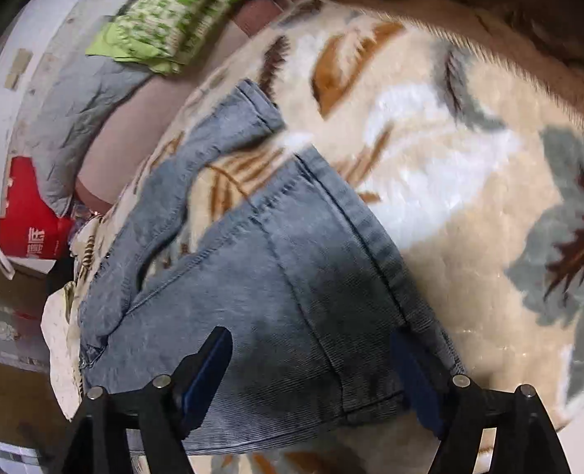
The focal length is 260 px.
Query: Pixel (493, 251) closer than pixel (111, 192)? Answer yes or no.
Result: yes
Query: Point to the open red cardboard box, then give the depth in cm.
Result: I can't spot any open red cardboard box.
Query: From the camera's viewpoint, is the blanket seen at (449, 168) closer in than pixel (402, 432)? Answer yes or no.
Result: no
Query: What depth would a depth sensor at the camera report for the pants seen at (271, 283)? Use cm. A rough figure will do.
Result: approx. 16 centimeters
